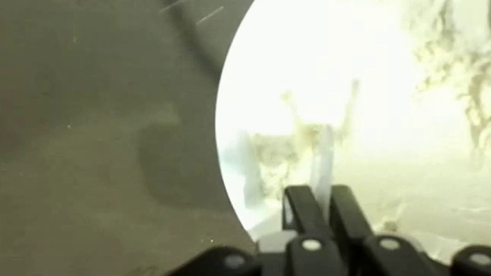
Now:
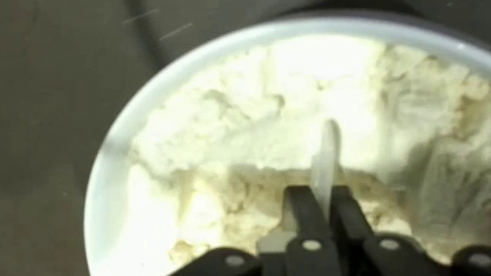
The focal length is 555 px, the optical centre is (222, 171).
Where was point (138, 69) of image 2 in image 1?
[219, 19]
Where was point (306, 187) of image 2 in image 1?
moved
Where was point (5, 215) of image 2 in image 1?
[99, 173]
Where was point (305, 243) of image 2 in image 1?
on the gripper
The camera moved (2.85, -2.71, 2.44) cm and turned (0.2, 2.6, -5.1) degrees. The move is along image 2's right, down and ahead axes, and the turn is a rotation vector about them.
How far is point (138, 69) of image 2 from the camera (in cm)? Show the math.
Match in image 1: (219, 19)
Lens distortion: small
Without the rotation = (219, 19) rotated by (-0.2, -2.6, 5.1) degrees = (207, 20)
Shift in x = 207 - 138 = 69 px
Pixels from centre = 207 - 222 = -15 px
Depth = (focal length · move right - pixels from centre · move ahead) / shift = (555 · 2.85 - (-15) · 2.44) / 69 = (1581.75 - (-36.6)) / 69 = 1618.35 / 69 = 23.5 cm
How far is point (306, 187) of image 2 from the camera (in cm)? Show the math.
Match in image 1: it moved, so can't triangulate
Estimated depth ≈ 16.5 cm
